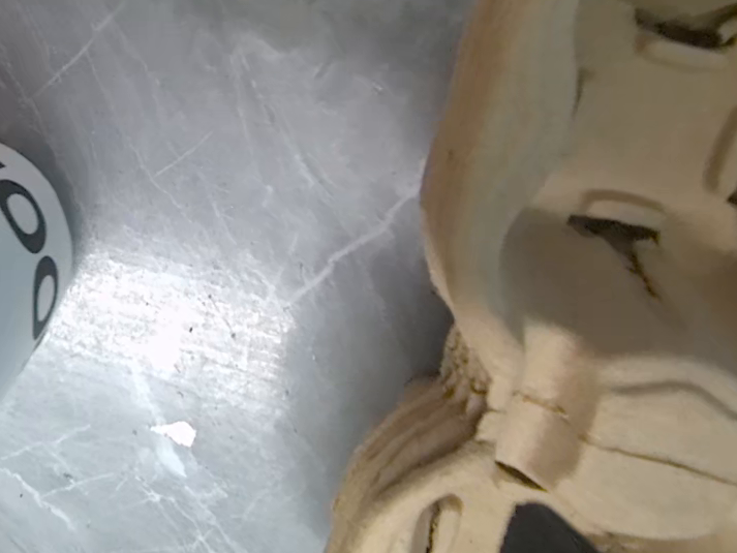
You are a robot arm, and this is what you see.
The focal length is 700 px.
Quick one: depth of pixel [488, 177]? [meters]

Roughly 0.143 m from the viewpoint.

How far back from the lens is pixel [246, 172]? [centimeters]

The depth is 20.0 cm.

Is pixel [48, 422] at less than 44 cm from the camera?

yes

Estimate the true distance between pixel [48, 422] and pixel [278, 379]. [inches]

About 2.9 in.

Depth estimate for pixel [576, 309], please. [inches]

Around 6.8 in.

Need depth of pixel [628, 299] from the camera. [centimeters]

Pixel [628, 299] sits about 17.7 cm away.

